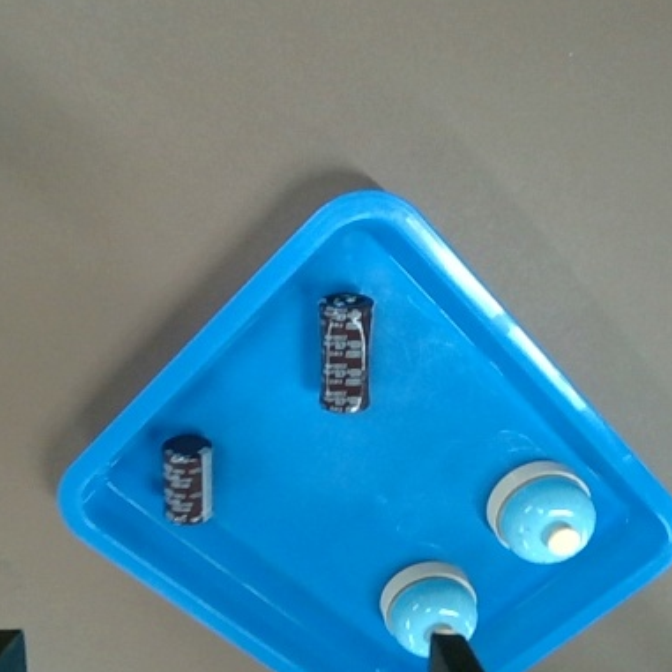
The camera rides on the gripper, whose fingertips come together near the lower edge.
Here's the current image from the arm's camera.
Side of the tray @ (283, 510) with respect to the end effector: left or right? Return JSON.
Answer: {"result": "right"}
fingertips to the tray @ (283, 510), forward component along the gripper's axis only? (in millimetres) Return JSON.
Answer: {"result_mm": 273}
